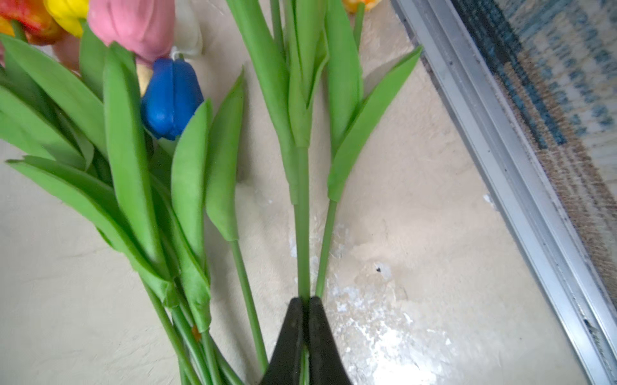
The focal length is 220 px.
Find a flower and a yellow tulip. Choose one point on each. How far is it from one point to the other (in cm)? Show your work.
Flower: at (172, 99), depth ≈ 11.6 cm
Yellow tulip: at (67, 16), depth ≈ 13.6 cm
Gap in the image plane ≈ 9.7 cm
Depth gap = 13.6 − 11.6 = 2.0 cm
Total distance = √(gap in the image plane² + depth gap²) = √(9.7² + 2.0²) = 9.9 cm
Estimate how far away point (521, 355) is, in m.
0.124
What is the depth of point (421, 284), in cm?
13.4
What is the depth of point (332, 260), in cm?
14.3
